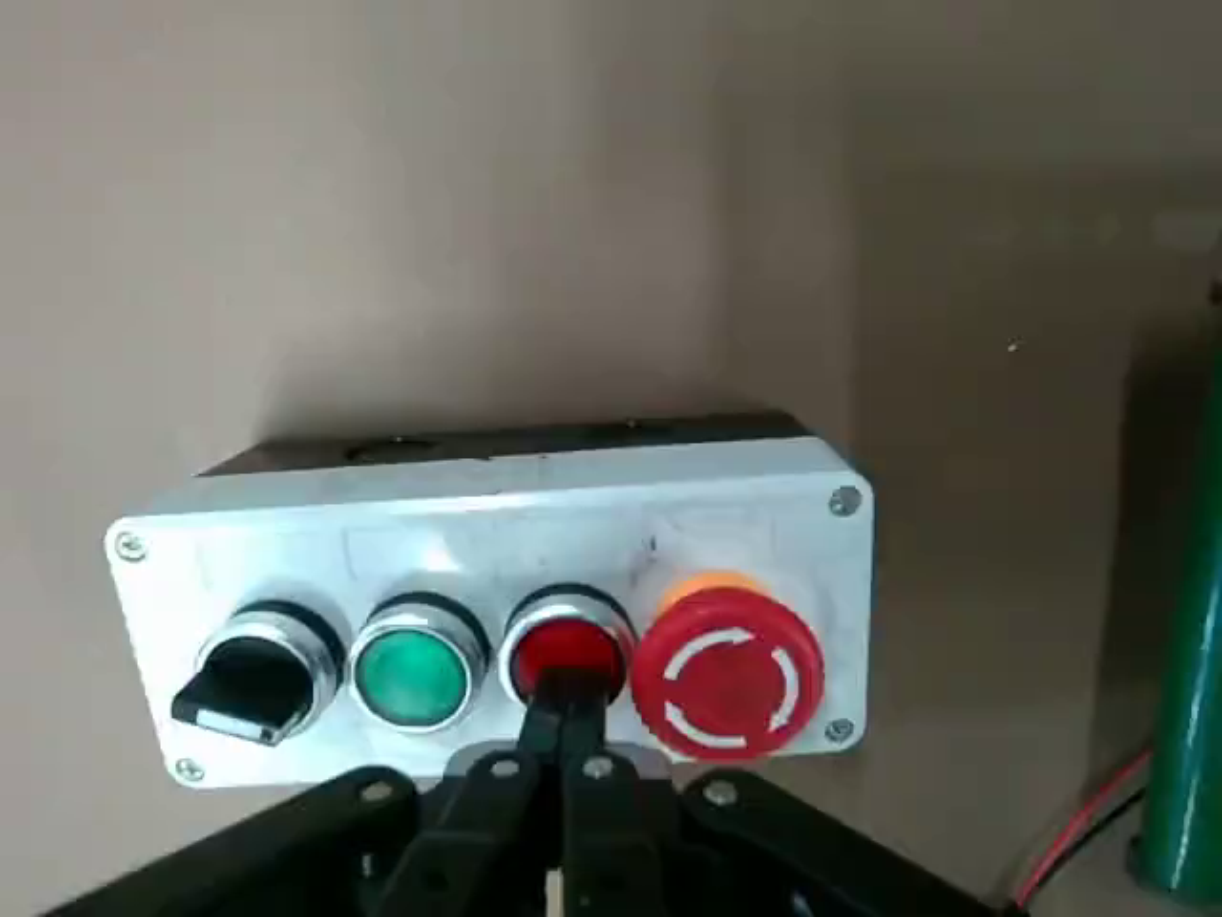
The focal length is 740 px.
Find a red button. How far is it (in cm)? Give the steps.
Pixel: (728, 669)
Edges: (664, 613), (790, 738)
Size in the image = sqrt((790 - 664)^2 + (738 - 613)^2) = 177 px
True size ≈ 3.7 cm
Depth = focal length * true size / size in the image = 740 * 3.7 / 177 = 15.5 cm
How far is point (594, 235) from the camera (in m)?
0.206
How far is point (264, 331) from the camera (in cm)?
21.4
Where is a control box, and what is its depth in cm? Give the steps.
Pixel: (340, 606)
Edges: (126, 625), (869, 579)
Size in the image = sqrt((869 - 126)^2 + (625 - 579)^2) = 744 px
True size ≈ 16.8 cm
Depth = focal length * true size / size in the image = 740 * 16.8 / 744 = 16.7 cm
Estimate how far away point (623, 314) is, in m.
0.212
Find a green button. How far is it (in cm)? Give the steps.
Pixel: (409, 673)
Edges: (356, 679), (466, 679)
Size in the image = 466 - 356 = 110 px
True size ≈ 2.4 cm
Depth = focal length * true size / size in the image = 740 * 2.4 / 110 = 16.1 cm
